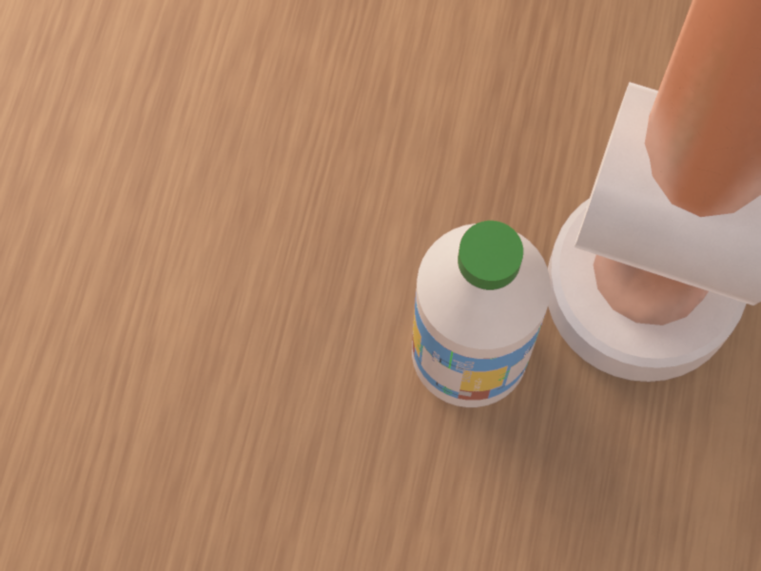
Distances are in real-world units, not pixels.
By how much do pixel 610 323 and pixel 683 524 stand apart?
0.116m

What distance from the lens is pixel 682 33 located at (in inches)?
23.68

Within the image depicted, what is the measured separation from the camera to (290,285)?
82.2cm

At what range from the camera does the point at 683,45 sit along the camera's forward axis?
593 mm

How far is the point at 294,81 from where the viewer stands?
86.7 cm

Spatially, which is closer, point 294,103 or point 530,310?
point 530,310

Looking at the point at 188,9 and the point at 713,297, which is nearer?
the point at 713,297

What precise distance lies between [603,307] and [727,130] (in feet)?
0.658

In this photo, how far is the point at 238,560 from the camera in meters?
0.769

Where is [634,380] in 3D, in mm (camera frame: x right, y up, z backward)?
(142, -53, -799)

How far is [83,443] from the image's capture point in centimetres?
79.0

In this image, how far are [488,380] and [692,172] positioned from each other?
0.575 ft

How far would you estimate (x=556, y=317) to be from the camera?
801mm

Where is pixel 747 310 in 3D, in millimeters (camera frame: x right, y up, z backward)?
(210, -14, -818)

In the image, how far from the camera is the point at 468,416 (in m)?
0.797

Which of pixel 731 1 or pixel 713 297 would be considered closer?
pixel 731 1

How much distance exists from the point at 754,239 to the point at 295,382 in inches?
10.93
